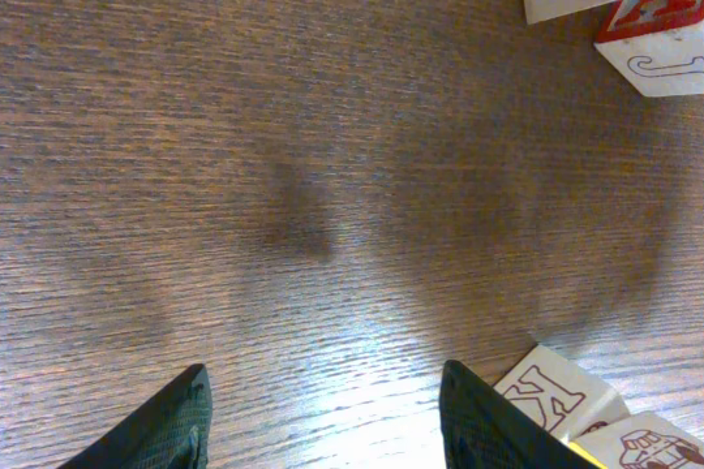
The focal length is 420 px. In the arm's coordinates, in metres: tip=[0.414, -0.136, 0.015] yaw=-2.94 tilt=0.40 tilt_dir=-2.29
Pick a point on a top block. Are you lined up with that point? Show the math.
Top block: at (670, 41)
Spot straight below the gripper: (297, 338)
Offset right in the picture ≈ 0.095 m
Offset up in the picture ≈ 0.080 m
Picture right, in the arm's axes = (cos(yaw), sin(yaw)) = (cos(-2.94), sin(-2.94)) = (-0.980, -0.200)
Picture up, in the arm's axes = (-sin(yaw), cos(yaw)) = (0.200, -0.980)
Move = offset right × picture right + offset up × picture up = 0.095 × (-0.980, -0.200) + 0.080 × (0.200, -0.980) = (-0.077, -0.097) m
Target = tip + move = (0.414, -0.136) + (-0.077, -0.097) = (0.337, -0.233) m
Distance to move = √((-0.077)² + (-0.097)²) = 0.124 m
Lined up (within 0.02 m)? 0.124 ≥ 0.02, so no
